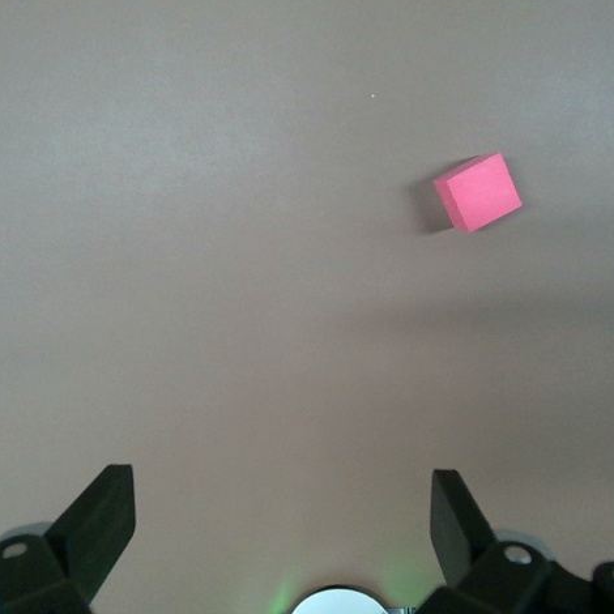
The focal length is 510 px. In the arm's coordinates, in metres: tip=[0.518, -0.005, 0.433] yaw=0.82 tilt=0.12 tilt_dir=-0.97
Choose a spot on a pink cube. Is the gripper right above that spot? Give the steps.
Pink cube: at (477, 190)
Spot straight below the gripper: (315, 283)
Gap right in the picture: about 0.166 m
Gap up in the picture: about 0.101 m
Picture right, in the arm's axes = (cos(yaw), sin(yaw)) = (cos(0.82), sin(0.82)) = (0.682, 0.731)
Picture up, in the arm's axes = (-sin(yaw), cos(yaw)) = (-0.731, 0.682)
Move = gap right * picture right + gap up * picture up = 0.166 * (0.682, 0.731) + 0.101 * (-0.731, 0.682) = (0.039, 0.190) m
Target = tip + move = (0.518, -0.005) + (0.039, 0.190) = (0.557, 0.185) m
Distance to move = sqrt(0.039^2 + 0.190^2) = 0.194 m
Lined up (within 0.02 m)? 0.194 >= 0.02, so no
